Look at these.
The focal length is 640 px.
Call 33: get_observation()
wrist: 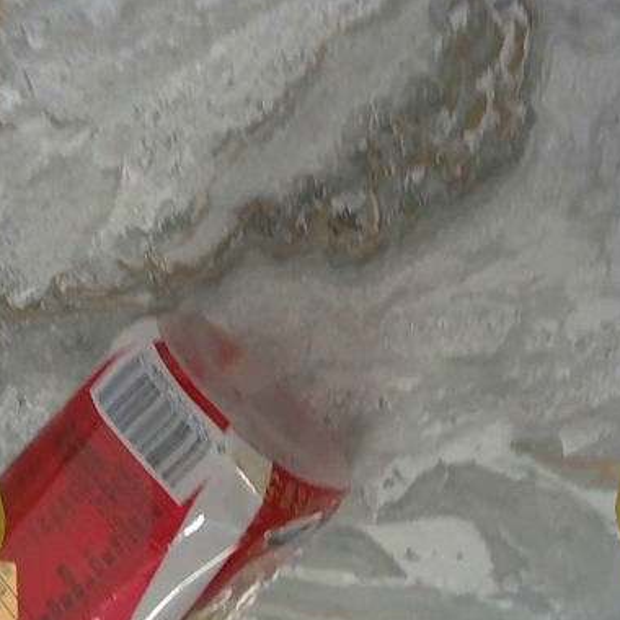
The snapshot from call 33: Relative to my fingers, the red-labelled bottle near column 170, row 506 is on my left.
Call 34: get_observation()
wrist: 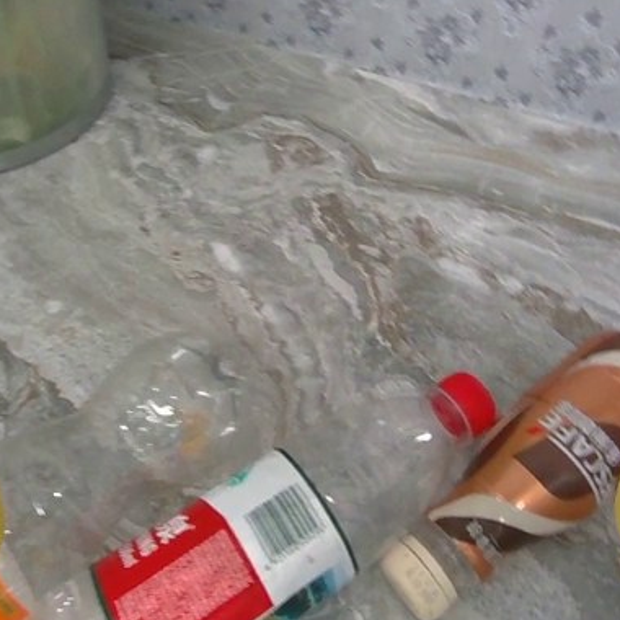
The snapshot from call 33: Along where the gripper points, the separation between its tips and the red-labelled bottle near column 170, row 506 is 26mm.
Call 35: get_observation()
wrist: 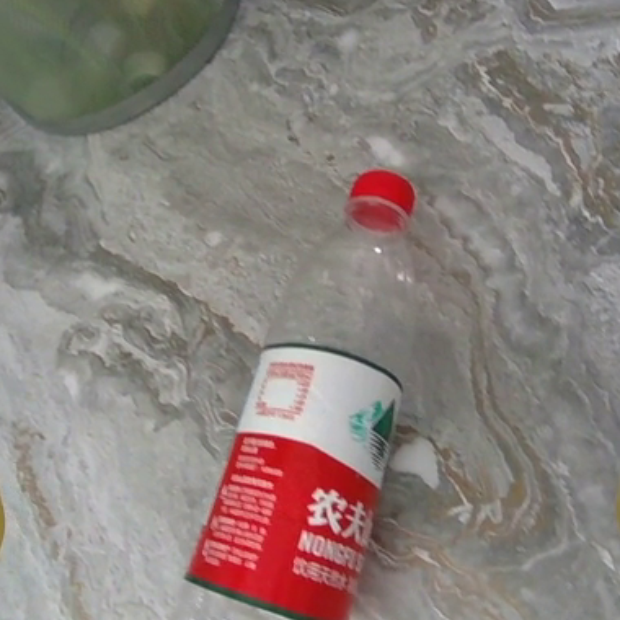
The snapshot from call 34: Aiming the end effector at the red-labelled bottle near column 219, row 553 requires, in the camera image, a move down.
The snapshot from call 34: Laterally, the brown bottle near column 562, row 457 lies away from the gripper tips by 113mm right.
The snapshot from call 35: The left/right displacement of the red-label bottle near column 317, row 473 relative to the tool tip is 4mm right.
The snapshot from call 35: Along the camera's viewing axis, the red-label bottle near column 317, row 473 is 220mm out.
